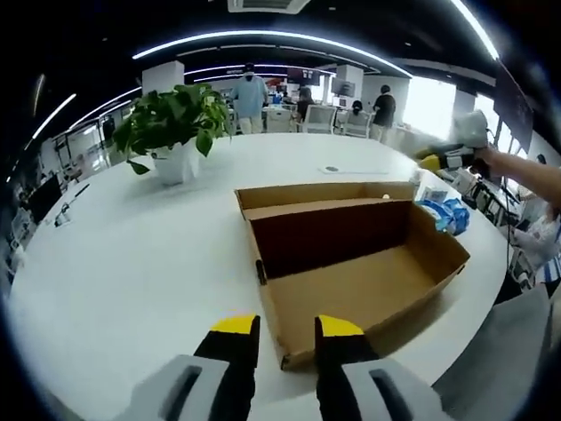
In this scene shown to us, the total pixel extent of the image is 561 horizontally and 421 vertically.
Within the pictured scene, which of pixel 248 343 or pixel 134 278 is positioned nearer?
pixel 248 343

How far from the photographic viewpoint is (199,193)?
0.447m

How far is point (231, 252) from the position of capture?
28.9cm

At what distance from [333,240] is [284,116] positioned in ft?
9.957

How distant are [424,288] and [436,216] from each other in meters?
0.202

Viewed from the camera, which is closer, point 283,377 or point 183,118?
point 283,377

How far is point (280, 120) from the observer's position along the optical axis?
2.870 metres

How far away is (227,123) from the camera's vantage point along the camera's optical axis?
50.1cm

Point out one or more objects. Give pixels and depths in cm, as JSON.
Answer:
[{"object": "shoe box", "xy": [350, 265], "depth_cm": 26.8}]

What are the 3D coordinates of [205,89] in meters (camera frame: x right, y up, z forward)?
(-0.199, 0.328, 0.393)

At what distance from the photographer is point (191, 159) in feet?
1.608

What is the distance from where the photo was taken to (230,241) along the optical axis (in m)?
0.311

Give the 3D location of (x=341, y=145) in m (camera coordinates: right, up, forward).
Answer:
(0.315, 0.348, 0.903)

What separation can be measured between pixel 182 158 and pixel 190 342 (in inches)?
17.62

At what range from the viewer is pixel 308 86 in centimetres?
276.0

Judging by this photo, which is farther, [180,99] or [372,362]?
[180,99]

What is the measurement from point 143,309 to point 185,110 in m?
0.411

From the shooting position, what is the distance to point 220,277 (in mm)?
248
